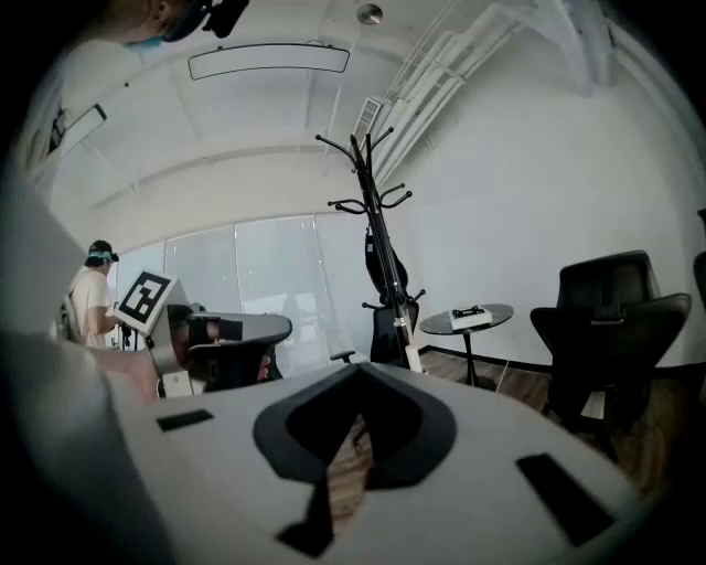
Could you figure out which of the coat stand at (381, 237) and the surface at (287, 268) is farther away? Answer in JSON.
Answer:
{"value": "surface at (287, 268)"}
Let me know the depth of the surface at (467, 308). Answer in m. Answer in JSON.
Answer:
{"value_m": 1.11}
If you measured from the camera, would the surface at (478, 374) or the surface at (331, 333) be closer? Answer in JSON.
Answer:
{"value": "surface at (478, 374)"}
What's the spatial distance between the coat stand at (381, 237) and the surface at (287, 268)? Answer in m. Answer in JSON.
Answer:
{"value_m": 1.77}
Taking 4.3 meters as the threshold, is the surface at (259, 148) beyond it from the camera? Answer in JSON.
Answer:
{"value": false}
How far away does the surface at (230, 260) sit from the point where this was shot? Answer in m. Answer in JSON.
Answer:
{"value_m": 1.80}
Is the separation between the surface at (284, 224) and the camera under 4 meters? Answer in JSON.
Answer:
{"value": true}
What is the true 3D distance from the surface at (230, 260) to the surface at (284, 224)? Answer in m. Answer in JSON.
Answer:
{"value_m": 0.85}
